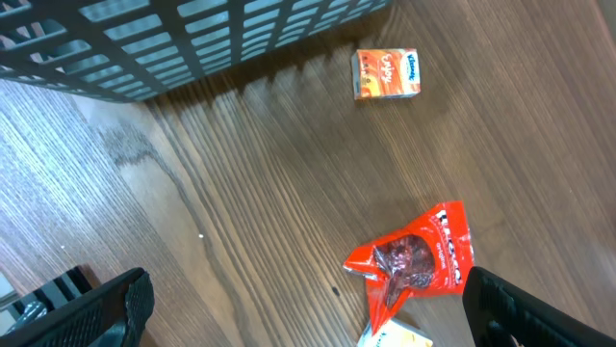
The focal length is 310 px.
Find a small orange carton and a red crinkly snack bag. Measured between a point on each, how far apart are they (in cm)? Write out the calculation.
Small orange carton: pixel (386, 67), depth ≈ 35.1 cm
Red crinkly snack bag: pixel (416, 263), depth ≈ 33.9 cm
Gap in the image plane ≈ 21.9 cm
Depth gap = 35.1 - 33.9 = 1.2 cm
Straight-line distance = √(gap in the image plane² + depth gap²) = √(21.9² + 1.2²) = 21.9 cm
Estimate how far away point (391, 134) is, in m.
0.381
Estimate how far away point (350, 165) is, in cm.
37.2
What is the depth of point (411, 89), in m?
0.361
